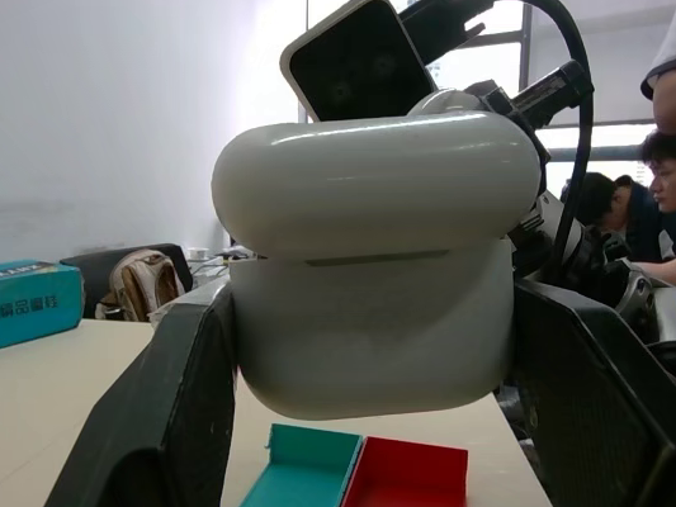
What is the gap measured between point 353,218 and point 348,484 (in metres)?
0.289

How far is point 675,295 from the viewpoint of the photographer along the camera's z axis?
33.2cm

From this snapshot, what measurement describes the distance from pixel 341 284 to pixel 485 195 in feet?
0.090

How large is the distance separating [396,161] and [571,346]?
0.037 meters

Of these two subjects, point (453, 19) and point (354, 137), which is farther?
point (453, 19)

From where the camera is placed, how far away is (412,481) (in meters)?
0.359

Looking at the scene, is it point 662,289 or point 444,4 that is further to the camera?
point 662,289

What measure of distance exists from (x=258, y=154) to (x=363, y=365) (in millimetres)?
40

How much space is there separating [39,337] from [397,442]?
60.6 centimetres

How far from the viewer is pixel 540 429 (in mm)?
82

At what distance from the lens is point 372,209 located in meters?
0.074

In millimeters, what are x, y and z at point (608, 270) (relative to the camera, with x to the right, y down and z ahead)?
(171, 11, 327)

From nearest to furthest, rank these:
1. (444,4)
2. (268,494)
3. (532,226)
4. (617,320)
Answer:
(617,320) < (444,4) < (532,226) < (268,494)

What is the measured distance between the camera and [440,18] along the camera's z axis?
0.605 feet

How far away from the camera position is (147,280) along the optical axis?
41.03 inches

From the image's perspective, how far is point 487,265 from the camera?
8.8 centimetres

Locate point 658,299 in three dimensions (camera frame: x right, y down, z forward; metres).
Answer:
(0.206, 0.030, 0.331)

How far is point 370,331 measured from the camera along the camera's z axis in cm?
8.7

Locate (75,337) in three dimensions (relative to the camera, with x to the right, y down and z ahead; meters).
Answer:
(-0.387, 0.125, 0.718)

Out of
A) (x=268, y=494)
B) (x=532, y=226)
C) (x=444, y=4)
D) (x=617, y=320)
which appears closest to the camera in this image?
(x=617, y=320)

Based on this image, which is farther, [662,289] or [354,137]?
[662,289]

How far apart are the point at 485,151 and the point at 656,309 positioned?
0.314 m

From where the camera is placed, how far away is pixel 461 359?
8.6cm
